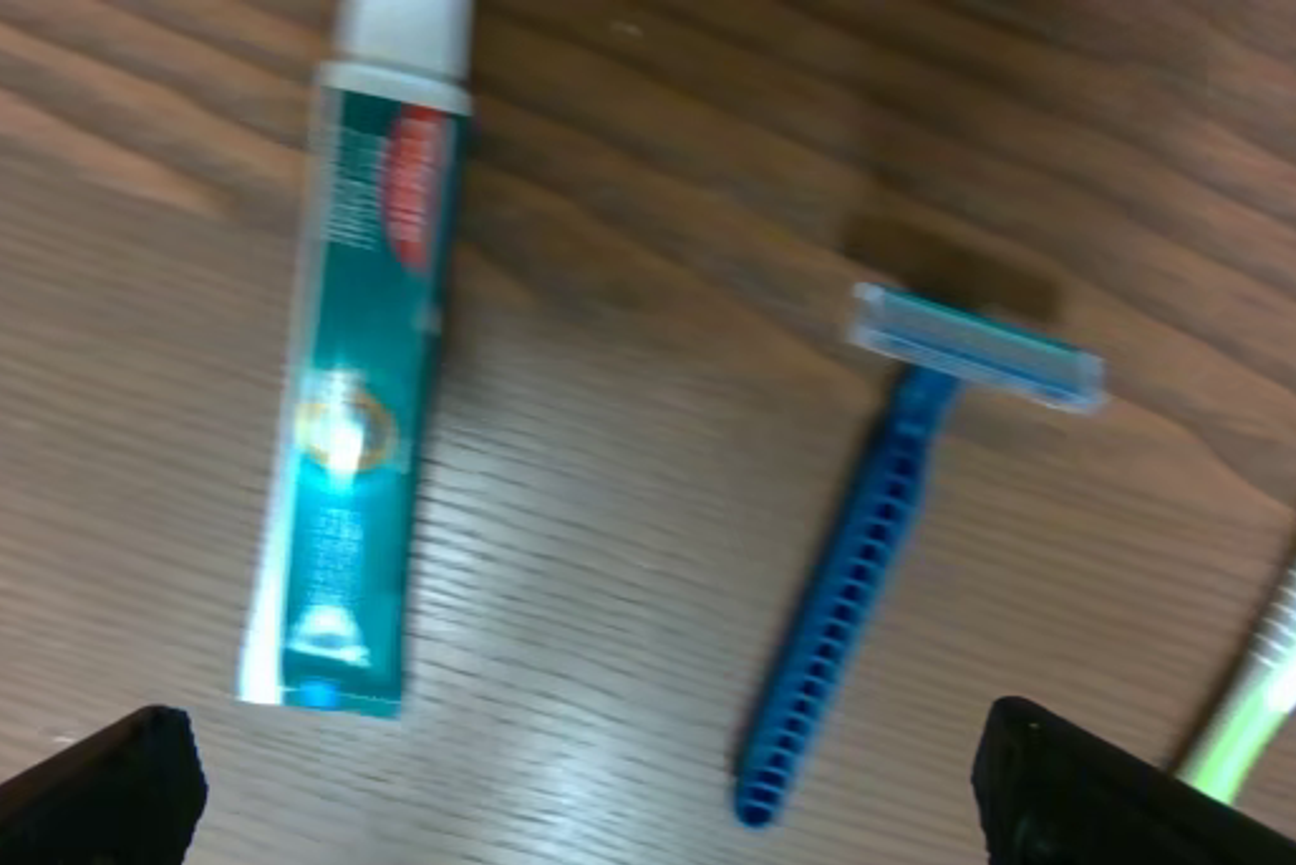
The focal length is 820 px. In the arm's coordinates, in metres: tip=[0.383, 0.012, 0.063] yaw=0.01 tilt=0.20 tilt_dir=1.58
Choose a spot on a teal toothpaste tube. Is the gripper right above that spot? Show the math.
Teal toothpaste tube: pixel (324, 634)
Going straight down, the gripper lands at: (565, 529)
Offset right in the picture ≈ -0.047 m
Offset up in the picture ≈ -0.019 m
Picture right, in the arm's axes = (cos(yaw), sin(yaw)) = (cos(0.01), sin(0.01)) = (1.000, 0.010)
Picture up, in the arm's axes = (-sin(yaw), cos(yaw)) = (-0.010, 1.000)
Move = offset right × picture right + offset up × picture up = -0.047 × (1.000, 0.010) + (-0.019) × (-0.010, 1.000) = (-0.047, -0.019) m
Goal = tip + move = (0.383, 0.012) + (-0.047, -0.019) = (0.336, -0.007) m
Length of the move = √((-0.047)² + (-0.019)²) = 0.051 m
Lined up (within 0.02 m)? 0.051 ≥ 0.02, so no
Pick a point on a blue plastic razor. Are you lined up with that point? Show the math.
Blue plastic razor: pixel (956, 349)
Going straight down, the gripper lands at: (565, 529)
Offset right in the picture ≈ 0.066 m
Offset up in the picture ≈ 0.040 m
Picture right, in the arm's axes = (cos(yaw), sin(yaw)) = (cos(0.01), sin(0.01)) = (1.000, 0.010)
Picture up, in the arm's axes = (-sin(yaw), cos(yaw)) = (-0.010, 1.000)
Move = offset right × picture right + offset up × picture up = 0.066 × (1.000, 0.010) + 0.040 × (-0.010, 1.000) = (0.066, 0.041) m
Goal = tip + move = (0.383, 0.012) + (0.066, 0.041) = (0.449, 0.053) m
Length of the move = √(0.066² + 0.041²) = 0.078 m
Lined up (within 0.02 m)? 0.078 ≥ 0.02, so no
